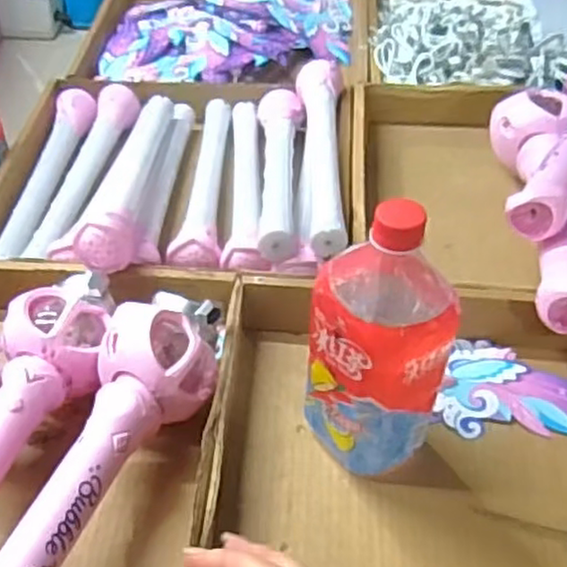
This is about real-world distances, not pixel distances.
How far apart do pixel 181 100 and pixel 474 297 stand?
458 millimetres

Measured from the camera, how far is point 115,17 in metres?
1.03

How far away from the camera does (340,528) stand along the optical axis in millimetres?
499

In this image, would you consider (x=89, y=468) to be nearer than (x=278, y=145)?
Yes

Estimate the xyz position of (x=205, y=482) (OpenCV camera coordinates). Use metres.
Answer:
(-0.056, 0.142, 0.464)

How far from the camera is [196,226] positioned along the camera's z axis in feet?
2.26

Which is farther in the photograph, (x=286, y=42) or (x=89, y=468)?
(x=286, y=42)

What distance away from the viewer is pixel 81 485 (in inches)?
16.65

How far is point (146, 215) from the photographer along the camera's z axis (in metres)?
0.70

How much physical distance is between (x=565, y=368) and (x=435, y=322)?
0.785 ft

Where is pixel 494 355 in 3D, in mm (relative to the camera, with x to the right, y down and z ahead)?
(182, 68, 623)

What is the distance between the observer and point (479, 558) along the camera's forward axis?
48.5 centimetres

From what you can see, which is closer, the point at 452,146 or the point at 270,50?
the point at 452,146

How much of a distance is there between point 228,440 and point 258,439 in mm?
25

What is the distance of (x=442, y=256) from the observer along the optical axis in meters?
0.73

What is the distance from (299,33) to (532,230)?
1.758 ft

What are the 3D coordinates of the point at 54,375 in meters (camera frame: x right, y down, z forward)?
(-0.181, 0.073, 0.509)

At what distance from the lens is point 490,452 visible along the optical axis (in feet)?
1.83

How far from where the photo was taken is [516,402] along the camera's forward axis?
587mm

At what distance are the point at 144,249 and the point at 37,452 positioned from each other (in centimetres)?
22.3

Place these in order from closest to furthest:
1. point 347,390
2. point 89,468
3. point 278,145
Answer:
1. point 89,468
2. point 347,390
3. point 278,145

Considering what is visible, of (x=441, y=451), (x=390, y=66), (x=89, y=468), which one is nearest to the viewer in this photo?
(x=89, y=468)

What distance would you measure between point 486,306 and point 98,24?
27.40 inches
